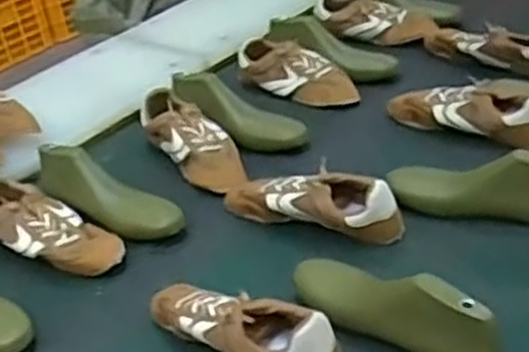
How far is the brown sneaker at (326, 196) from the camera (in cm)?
105.3
